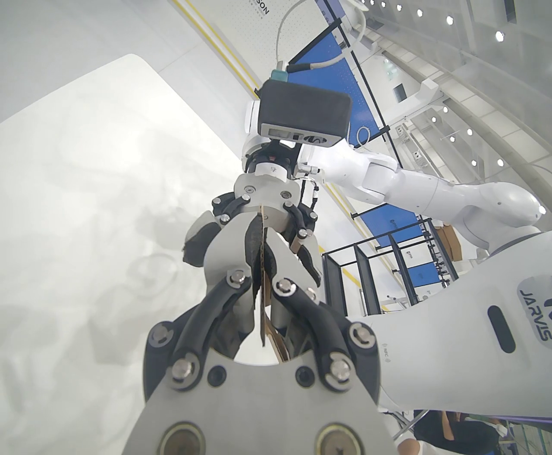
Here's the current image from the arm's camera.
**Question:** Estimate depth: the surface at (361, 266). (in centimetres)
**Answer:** 195.6

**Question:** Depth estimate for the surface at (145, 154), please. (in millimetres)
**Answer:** 372

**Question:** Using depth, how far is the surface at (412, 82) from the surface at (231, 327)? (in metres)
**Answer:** 6.520

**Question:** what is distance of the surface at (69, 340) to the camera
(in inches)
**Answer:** 8.3

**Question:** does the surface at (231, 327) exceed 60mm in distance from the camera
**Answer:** yes

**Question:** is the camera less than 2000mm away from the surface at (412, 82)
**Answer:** no

